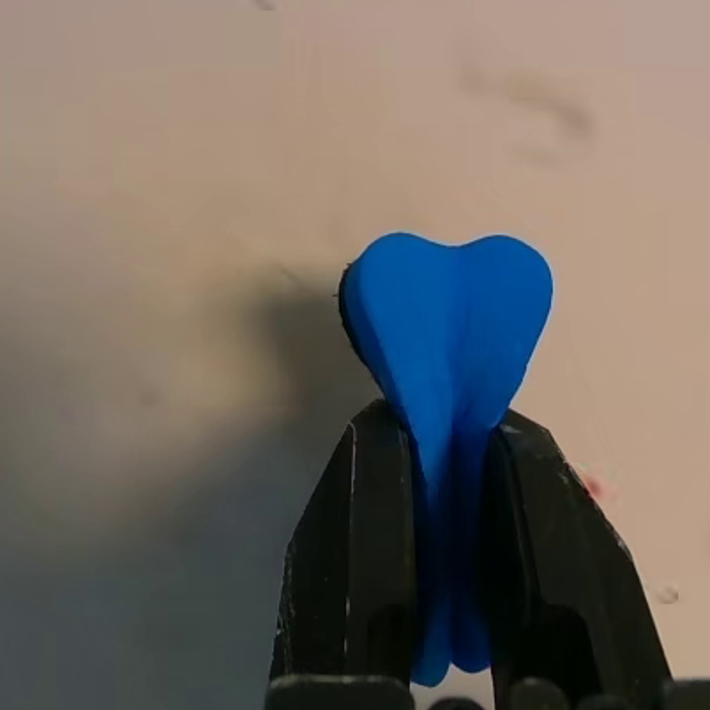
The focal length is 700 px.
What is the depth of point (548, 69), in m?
0.178
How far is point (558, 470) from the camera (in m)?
0.096
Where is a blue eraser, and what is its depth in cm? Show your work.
Location: (444, 320)
Endpoints: (433, 684), (448, 246)
Span in pixels = sqrt((448 - 433)^2 + (684 - 246)^2) = 438 px
True span ≈ 6.9 cm
Depth = focal length * true span / span in pixels = 700 * 6.9 / 438 = 11.0 cm
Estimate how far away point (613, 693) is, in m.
0.068
